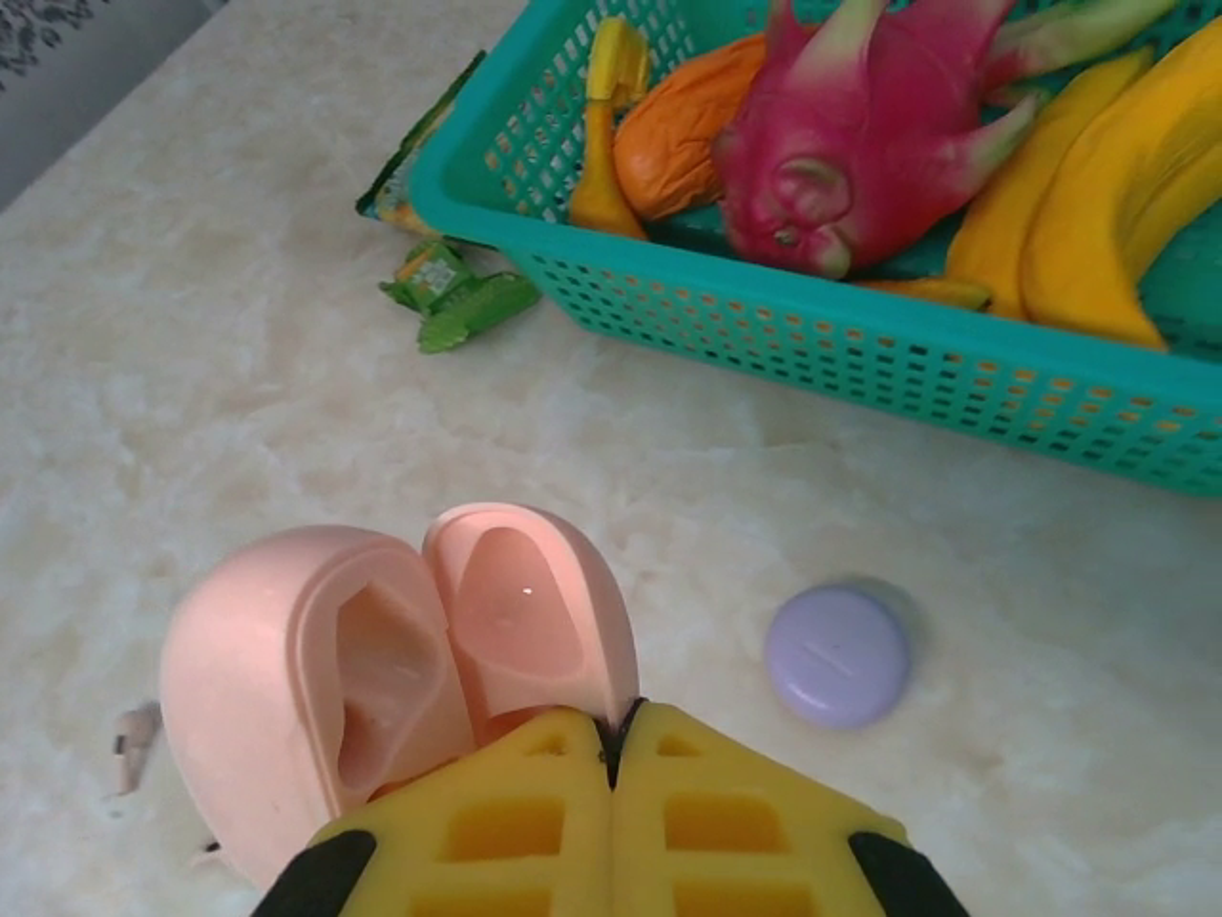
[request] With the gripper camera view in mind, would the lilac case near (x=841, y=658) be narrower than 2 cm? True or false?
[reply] False
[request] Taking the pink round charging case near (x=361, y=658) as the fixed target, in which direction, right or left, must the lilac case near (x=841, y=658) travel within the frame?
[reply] left
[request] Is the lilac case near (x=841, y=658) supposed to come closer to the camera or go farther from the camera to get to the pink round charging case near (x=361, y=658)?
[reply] closer
